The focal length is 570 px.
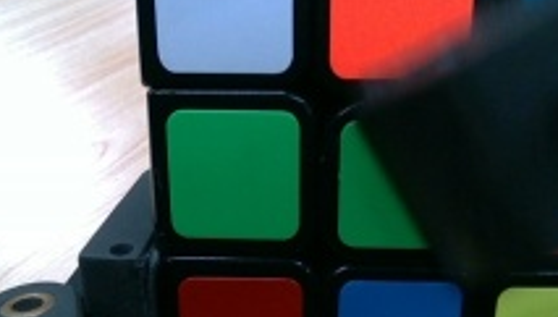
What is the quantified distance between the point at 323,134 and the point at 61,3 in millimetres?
386

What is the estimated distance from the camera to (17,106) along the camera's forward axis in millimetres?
313

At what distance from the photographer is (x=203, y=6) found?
0.070 m

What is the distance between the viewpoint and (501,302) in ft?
0.240

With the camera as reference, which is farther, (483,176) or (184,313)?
(184,313)

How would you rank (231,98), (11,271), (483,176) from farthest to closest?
(11,271)
(231,98)
(483,176)

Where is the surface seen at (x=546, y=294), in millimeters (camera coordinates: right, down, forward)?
(35, 18, 73)

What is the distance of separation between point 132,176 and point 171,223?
0.632 feet

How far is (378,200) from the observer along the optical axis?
2.86 inches

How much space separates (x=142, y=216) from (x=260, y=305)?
22 millimetres

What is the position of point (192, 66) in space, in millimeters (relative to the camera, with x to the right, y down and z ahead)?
(-11, -11, 72)

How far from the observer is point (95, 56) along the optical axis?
349 millimetres

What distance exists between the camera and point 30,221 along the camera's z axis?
0.245 metres

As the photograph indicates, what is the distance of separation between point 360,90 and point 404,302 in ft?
0.094

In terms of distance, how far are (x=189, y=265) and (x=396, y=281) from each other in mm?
28

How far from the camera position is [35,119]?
304mm

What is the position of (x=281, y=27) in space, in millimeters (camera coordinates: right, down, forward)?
(0, -16, 70)

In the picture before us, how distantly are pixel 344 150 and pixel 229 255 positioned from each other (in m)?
0.022

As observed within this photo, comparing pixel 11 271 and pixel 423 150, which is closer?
pixel 423 150

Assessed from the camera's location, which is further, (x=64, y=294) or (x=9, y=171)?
(x=9, y=171)

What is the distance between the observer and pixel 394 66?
7.0 cm

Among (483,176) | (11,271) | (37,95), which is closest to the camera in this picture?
(483,176)

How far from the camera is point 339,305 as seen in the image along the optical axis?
0.076m
